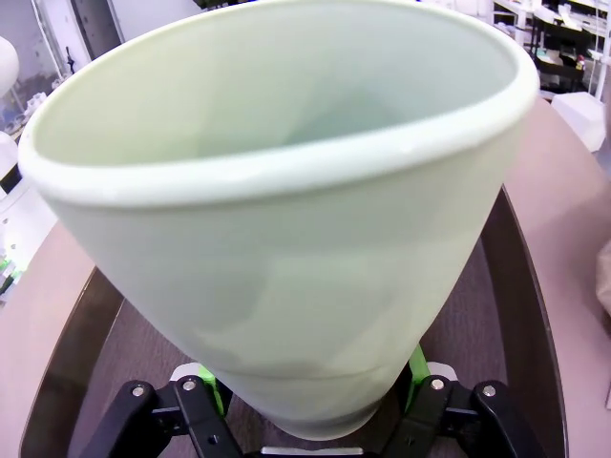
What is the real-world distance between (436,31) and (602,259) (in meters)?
0.207

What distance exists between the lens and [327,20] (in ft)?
0.321

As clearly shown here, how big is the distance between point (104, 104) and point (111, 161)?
0.017 meters

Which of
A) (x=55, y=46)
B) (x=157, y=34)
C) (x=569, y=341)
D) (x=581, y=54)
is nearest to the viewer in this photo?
(x=157, y=34)

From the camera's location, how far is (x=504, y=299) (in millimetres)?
171

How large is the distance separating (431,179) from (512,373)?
15.4cm

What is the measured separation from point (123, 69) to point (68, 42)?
496.5cm

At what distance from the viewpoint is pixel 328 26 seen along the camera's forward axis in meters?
0.099

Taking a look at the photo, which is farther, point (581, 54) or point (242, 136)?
point (581, 54)

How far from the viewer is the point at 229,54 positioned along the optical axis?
0.346ft

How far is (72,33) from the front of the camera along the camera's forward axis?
3.086 meters

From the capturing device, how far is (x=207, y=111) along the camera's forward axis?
111mm

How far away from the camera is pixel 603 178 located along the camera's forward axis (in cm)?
22.9

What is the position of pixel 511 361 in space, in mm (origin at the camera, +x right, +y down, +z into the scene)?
(102, 63, 148)

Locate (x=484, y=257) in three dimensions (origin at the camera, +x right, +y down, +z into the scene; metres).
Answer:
(0.107, 0.012, 0.194)

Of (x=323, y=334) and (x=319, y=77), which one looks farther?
(x=319, y=77)

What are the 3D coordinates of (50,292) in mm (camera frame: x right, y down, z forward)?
(-227, 49, 240)

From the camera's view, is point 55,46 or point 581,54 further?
point 55,46

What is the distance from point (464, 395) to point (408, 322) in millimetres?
45

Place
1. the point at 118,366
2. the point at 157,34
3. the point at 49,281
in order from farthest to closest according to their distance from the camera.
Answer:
the point at 49,281 → the point at 118,366 → the point at 157,34

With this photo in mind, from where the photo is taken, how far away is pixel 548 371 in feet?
0.422

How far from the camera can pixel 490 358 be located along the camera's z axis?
151 millimetres

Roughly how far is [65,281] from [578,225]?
16.30 inches
